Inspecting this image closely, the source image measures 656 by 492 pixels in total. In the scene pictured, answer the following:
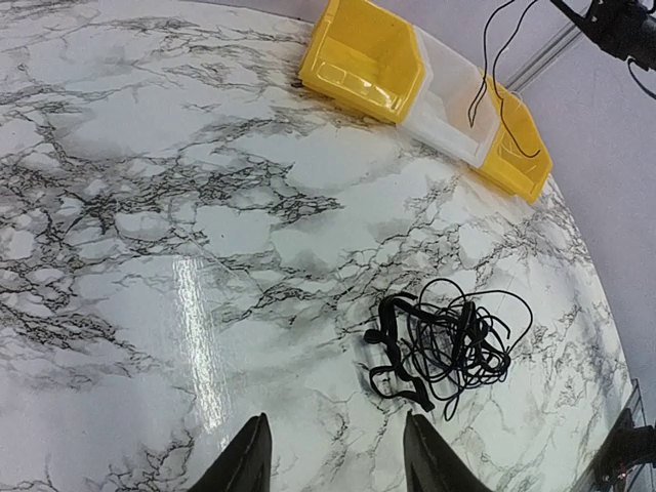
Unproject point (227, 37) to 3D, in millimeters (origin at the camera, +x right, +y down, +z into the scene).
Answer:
(-124, -248, 333)

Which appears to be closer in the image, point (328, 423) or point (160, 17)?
point (328, 423)

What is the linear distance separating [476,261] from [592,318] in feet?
1.035

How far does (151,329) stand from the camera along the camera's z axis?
0.187m

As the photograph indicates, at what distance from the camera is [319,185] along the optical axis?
0.975 ft

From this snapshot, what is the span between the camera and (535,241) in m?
0.447

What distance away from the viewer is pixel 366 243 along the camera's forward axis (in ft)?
0.963

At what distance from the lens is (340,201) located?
30.1 centimetres

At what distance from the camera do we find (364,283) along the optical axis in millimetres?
275

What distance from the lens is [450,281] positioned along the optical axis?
32.3 cm

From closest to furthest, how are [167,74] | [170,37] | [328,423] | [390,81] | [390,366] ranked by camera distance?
1. [328,423]
2. [390,366]
3. [167,74]
4. [170,37]
5. [390,81]

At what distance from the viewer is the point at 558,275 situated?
1.469ft

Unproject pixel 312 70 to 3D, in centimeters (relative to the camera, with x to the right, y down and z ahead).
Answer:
(-2.2, -17.9, 30.7)

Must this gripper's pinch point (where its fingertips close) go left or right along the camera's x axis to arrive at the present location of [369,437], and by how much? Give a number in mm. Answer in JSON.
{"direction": "right", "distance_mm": 24}

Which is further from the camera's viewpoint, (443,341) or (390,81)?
(390,81)

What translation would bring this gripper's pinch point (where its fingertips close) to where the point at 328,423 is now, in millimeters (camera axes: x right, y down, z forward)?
(-5, 61, 120)

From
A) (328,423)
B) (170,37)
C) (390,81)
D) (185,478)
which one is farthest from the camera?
(390,81)

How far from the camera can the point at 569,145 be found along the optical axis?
0.614m

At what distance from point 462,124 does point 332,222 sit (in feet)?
0.897

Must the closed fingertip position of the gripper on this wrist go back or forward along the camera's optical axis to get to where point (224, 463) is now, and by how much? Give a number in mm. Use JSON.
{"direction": "back", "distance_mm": 27}

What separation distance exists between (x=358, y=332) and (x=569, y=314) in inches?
14.52

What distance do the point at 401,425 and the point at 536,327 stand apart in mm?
237

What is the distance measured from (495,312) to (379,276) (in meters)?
0.151

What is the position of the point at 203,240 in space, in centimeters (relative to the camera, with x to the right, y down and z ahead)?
(-9.1, -0.9, 22.8)

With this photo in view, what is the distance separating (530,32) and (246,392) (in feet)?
2.644

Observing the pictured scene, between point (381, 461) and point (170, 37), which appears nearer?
point (381, 461)

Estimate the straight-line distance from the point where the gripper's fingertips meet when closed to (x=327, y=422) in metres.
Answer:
0.134
